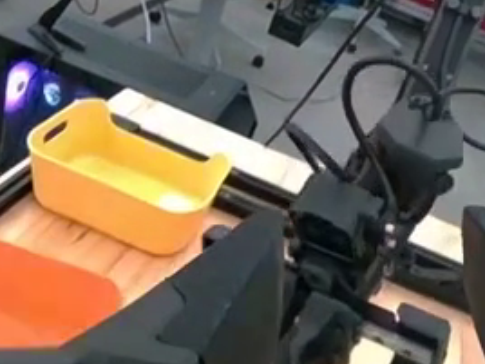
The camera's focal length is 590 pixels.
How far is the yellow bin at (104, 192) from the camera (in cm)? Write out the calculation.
Actual size ≈ 20.9 cm
Edges: (30, 134), (204, 213)
Apparent size = √((204 - 30)² + (213 - 134)²) = 191 px
Distance = focal length · actual size / apparent size = 590 · 20.9 / 191 = 64.6 cm
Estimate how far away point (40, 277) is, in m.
0.496
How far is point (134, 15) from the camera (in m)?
3.044
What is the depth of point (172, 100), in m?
1.269
